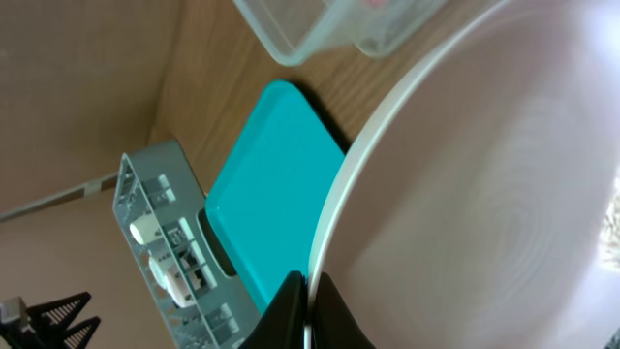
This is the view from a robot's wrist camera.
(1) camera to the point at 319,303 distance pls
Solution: Roughly 3 in.
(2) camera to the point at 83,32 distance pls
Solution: Roughly 17 in.
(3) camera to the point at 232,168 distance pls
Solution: Roughly 20 in.
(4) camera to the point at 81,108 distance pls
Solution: Roughly 23 in.
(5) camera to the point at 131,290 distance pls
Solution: Roughly 40 in.
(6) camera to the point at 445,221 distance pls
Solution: Roughly 5 in.
